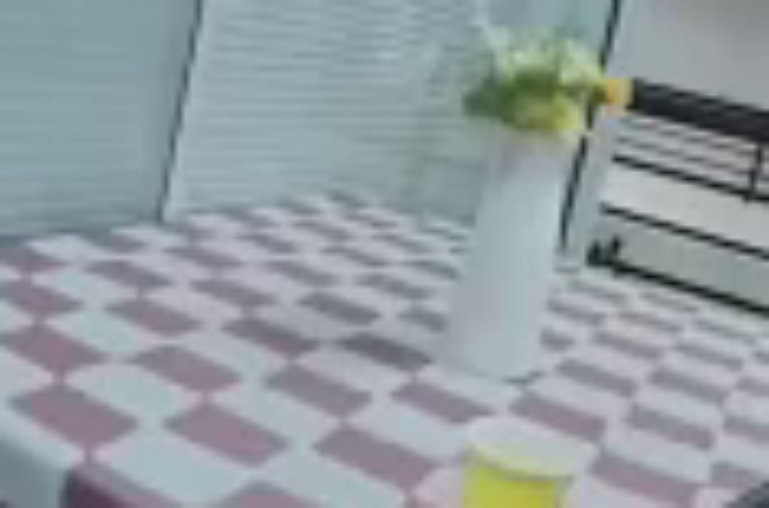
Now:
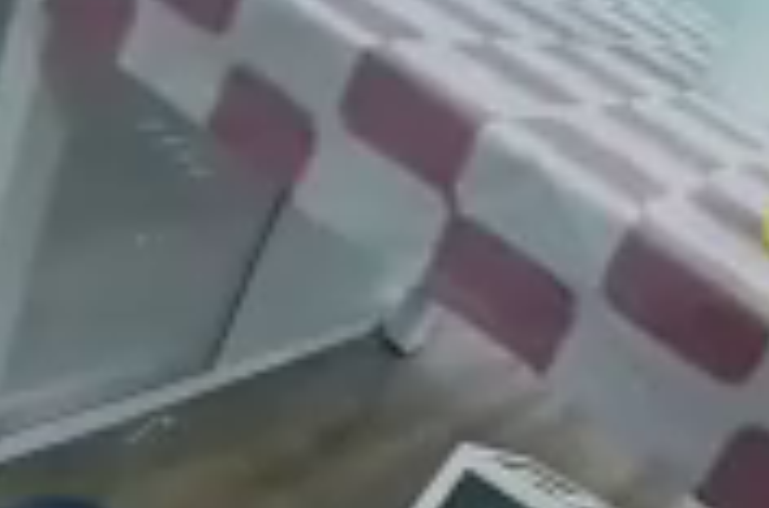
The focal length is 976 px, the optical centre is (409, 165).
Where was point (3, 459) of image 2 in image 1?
out of view
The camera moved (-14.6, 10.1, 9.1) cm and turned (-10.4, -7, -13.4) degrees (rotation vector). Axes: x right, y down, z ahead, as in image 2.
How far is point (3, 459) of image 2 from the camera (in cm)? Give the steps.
Same point in image 1: out of view, so can't triangulate
Depth ≈ 114.0 cm
